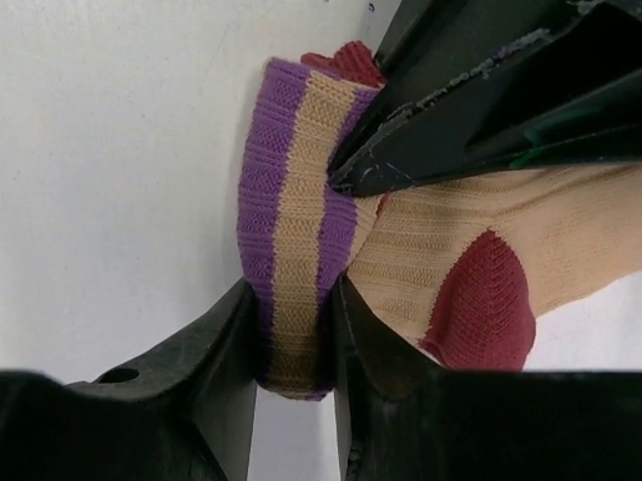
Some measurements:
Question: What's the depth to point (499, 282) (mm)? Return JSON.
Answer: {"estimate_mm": 158}

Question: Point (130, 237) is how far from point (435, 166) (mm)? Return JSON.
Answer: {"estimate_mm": 90}

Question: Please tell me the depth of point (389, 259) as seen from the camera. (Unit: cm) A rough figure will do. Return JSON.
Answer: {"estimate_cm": 16}

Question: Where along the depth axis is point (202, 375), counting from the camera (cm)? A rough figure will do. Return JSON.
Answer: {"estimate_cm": 8}

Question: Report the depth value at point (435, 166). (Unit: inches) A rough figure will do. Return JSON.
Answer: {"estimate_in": 5}

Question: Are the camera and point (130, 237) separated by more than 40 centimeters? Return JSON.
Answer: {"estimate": false}

